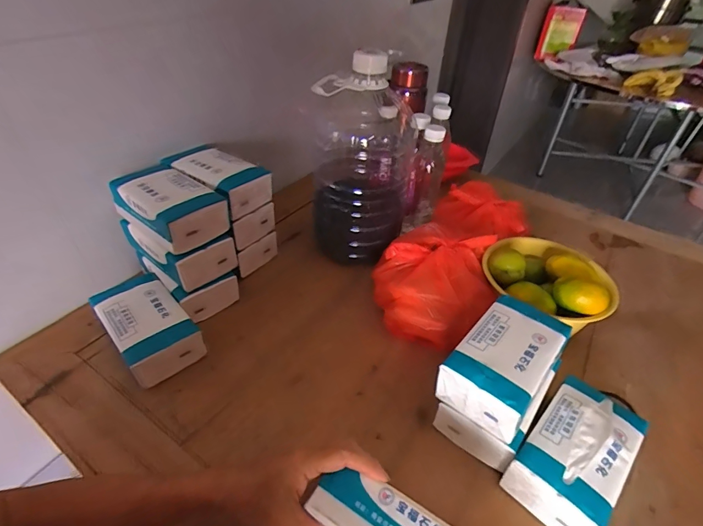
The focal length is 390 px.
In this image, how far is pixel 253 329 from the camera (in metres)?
0.60

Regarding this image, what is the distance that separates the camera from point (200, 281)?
0.56 m

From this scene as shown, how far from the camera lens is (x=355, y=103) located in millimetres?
668

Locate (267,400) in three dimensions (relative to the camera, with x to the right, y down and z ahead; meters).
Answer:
(-0.107, 0.176, 0.499)

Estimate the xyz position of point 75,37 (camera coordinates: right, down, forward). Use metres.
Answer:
(-0.333, -0.272, 0.475)

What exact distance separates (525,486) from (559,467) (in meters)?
0.04

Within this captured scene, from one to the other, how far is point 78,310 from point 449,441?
0.57m

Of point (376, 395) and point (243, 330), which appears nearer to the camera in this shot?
point (376, 395)

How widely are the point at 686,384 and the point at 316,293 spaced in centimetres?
55.2

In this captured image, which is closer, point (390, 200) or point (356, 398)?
point (356, 398)

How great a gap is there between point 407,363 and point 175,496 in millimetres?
321

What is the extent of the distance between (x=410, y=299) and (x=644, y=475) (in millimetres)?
333

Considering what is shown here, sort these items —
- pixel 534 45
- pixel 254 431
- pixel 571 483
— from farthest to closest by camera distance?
1. pixel 534 45
2. pixel 254 431
3. pixel 571 483

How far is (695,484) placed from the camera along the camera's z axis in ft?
1.46

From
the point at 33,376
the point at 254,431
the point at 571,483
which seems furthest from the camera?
the point at 33,376

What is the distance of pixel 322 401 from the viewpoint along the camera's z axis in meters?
0.50

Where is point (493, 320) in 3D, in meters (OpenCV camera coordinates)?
(0.168, 0.068, 0.466)

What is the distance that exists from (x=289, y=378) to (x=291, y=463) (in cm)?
19.2

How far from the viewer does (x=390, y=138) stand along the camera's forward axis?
0.76 m

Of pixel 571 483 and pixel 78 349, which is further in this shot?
pixel 78 349

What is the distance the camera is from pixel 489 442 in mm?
428

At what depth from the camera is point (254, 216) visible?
63.3 cm

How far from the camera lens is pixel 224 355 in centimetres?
54.8
